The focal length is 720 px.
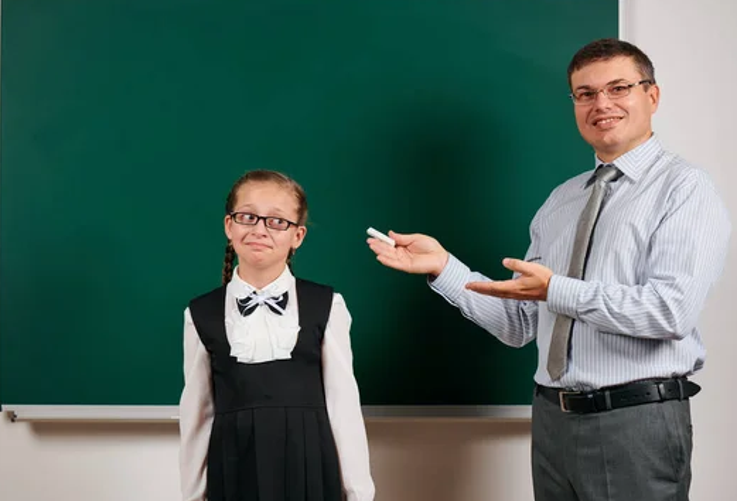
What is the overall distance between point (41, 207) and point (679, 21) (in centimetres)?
221

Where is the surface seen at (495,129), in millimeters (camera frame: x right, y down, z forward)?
(416, -395, 2372)

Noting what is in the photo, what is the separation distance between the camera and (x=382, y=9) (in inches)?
92.9

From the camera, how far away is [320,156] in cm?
235

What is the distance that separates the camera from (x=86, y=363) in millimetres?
2331

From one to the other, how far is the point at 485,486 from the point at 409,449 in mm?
287

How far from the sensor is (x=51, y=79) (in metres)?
2.34

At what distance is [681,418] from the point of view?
1592mm

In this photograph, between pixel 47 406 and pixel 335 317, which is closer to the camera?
pixel 335 317

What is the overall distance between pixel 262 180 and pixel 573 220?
0.77m

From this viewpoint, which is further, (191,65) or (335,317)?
(191,65)

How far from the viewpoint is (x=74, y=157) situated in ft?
7.68

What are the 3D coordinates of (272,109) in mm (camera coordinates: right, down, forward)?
(-314, -459, 2348)

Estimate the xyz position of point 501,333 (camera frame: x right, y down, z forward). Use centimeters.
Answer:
(36, 23, 198)

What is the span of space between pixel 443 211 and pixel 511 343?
54 centimetres

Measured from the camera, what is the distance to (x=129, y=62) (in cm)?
235

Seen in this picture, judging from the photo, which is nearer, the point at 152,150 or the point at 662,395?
the point at 662,395

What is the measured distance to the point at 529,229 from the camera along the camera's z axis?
221cm

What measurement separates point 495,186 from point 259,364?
1.10 metres

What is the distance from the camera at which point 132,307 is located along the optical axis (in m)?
2.33

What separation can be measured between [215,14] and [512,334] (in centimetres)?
139
